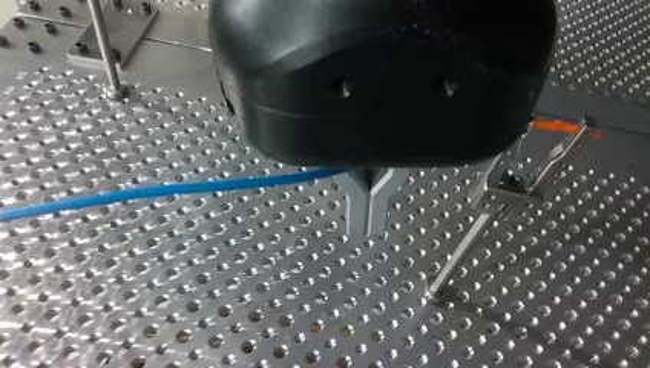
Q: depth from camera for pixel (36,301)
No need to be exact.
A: It's 28 centimetres away.
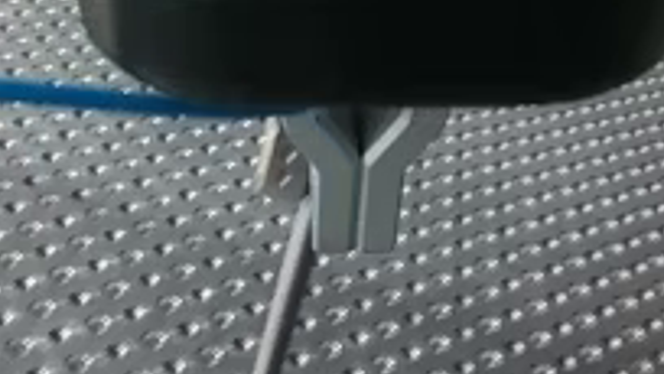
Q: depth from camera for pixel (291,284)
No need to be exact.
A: It's 26 centimetres away.
